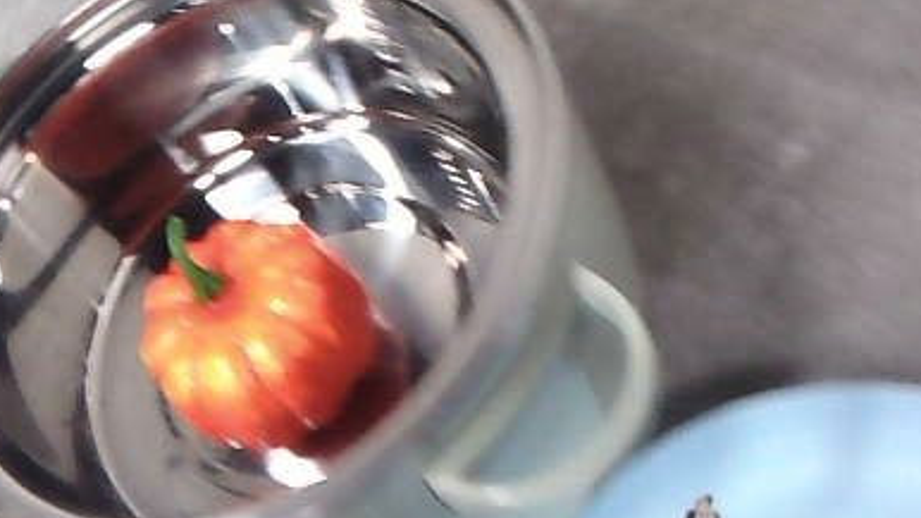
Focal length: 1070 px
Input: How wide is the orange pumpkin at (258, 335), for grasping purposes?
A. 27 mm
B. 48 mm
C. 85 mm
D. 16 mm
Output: C
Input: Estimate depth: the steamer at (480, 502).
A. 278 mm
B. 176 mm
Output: A
